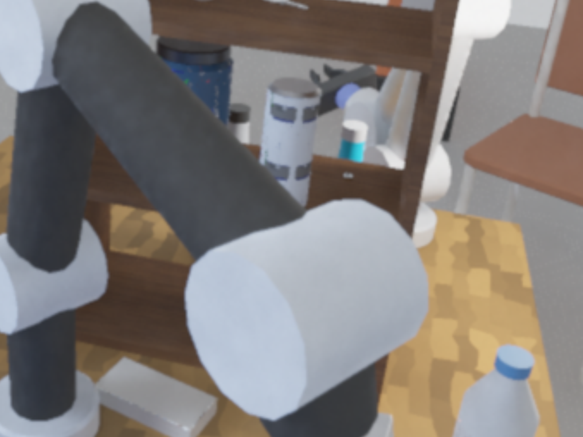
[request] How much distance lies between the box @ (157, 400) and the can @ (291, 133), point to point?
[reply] My estimate is 31.1 cm.
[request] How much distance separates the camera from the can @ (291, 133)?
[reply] Close to 79.3 cm.
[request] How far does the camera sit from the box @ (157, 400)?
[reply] Approximately 84.4 cm.
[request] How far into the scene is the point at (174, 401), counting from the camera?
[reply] Estimated at 84.6 cm.
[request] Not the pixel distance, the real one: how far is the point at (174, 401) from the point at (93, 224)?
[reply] Looks like 27.5 cm.
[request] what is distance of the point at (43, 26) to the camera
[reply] Its depth is about 52.3 cm.
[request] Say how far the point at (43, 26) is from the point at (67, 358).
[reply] Roughly 35.8 cm.
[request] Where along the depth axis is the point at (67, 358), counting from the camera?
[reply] The depth is 76.2 cm.
